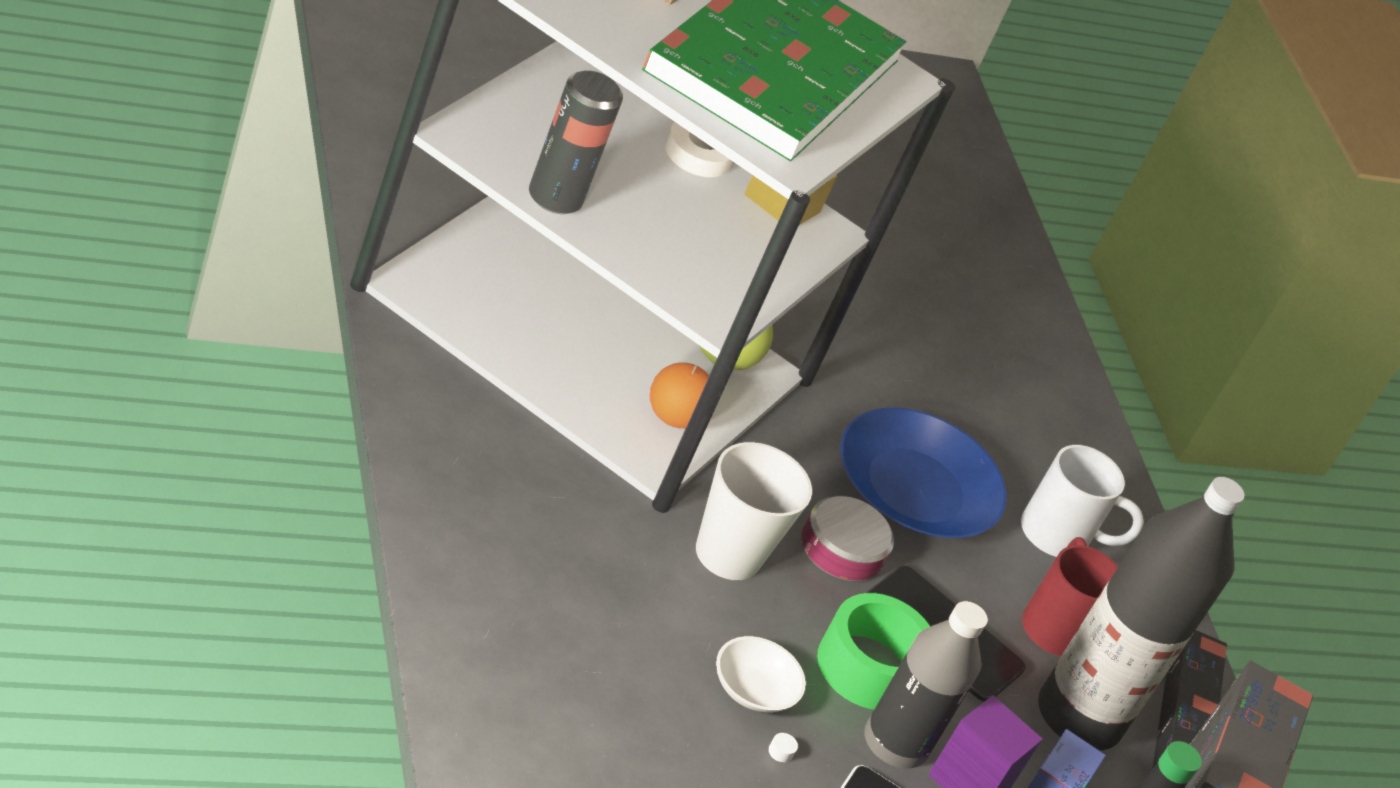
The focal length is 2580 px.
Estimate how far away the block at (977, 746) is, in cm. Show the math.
Real span ≈ 6.7 cm
Opposite edges: (954, 732), (1019, 774)
Span in pixels = √((1019 - 954)² + (774 - 732)²) = 77 px
Depth = focal length × real span / span in pixels = 2580 × 6.7 / 77 = 224.5 cm
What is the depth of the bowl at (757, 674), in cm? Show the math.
Real span ≈ 7.7 cm
Opposite edges: (718, 674), (803, 674)
Span in pixels = 803 - 718 = 85 px
Depth = focal length × real span / span in pixels = 2580 × 7.7 / 85 = 233.7 cm
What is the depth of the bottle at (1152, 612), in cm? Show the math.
Real span ≈ 8.6 cm
Opposite edges: (1108, 583), (1190, 637)
Span in pixels = √((1190 - 1108)² + (637 - 583)²) = 98 px
Depth = focal length × real span / span in pixels = 2580 × 8.6 / 98 = 226.4 cm
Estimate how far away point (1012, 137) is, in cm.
422.5
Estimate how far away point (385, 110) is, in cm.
274.7
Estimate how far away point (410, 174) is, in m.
2.683
